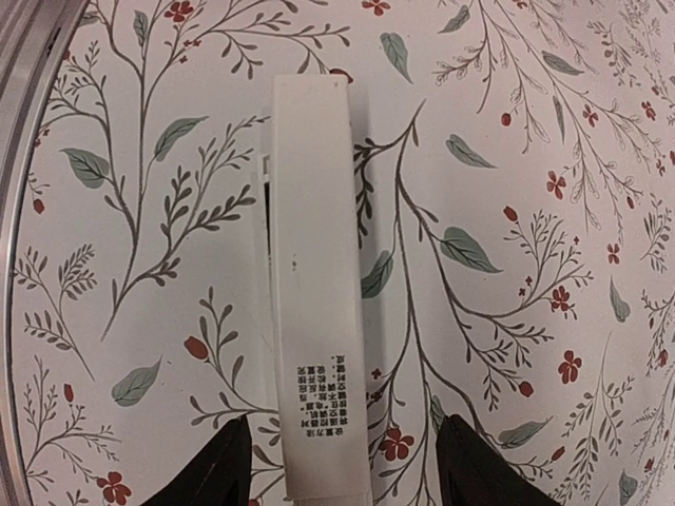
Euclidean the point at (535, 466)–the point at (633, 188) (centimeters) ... 17.1
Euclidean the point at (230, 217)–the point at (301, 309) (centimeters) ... 5.3
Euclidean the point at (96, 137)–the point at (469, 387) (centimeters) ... 20.3
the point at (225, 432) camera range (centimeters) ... 8.2
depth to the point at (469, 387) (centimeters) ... 14.3
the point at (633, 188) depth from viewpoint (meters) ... 0.168
